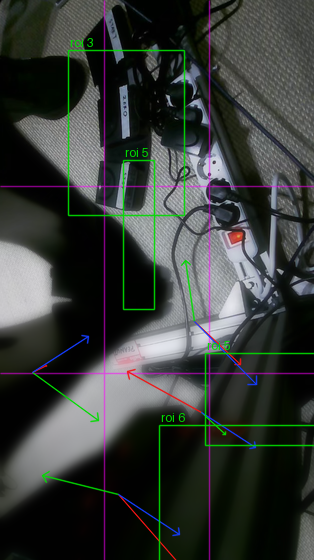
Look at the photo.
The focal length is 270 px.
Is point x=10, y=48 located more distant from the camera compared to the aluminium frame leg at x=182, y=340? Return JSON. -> {"answer": true}
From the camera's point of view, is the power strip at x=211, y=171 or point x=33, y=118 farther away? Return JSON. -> {"answer": "point x=33, y=118"}
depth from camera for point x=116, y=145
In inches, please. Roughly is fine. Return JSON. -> {"answer_in": 21}
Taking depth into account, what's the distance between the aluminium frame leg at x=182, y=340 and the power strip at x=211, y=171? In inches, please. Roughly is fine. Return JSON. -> {"answer_in": 13}
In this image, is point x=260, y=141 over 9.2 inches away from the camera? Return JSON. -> {"answer": true}
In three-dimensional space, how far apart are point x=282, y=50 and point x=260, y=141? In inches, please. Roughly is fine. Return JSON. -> {"answer_in": 6}
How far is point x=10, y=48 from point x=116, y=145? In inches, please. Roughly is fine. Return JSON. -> {"answer_in": 17}
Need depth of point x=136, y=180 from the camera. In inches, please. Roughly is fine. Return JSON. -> {"answer_in": 21}
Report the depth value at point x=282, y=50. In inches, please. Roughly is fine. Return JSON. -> {"answer_in": 18}
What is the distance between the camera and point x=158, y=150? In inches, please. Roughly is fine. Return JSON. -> {"answer_in": 22}
